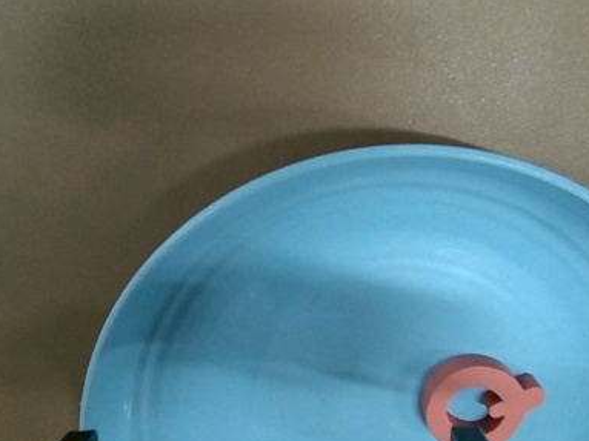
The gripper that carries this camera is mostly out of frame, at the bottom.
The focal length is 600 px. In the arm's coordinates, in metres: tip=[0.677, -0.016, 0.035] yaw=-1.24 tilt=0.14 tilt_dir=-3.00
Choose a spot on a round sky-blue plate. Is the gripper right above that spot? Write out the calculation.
Round sky-blue plate: pixel (282, 309)
Where the gripper would land: (284, 374)
Offset right in the picture ≈ 0.000 m
Offset up in the picture ≈ 0.023 m
Picture right, in the arm's axes = (cos(yaw), sin(yaw)) = (cos(-1.24), sin(-1.24)) = (0.325, -0.946)
Picture up, in the arm's axes = (-sin(yaw), cos(yaw)) = (0.946, 0.325)
Move = offset right × picture right + offset up × picture up = 0.000 × (0.325, -0.946) + 0.023 × (0.946, 0.325) = (0.022, 0.007) m
New position = tip + move = (0.677, -0.016) + (0.022, 0.007) = (0.699, -0.009) m
Distance to move = √(0.022² + 0.007²) = 0.023 m
Lined up (within 0.02 m)? 0.023 ≥ 0.02, so no
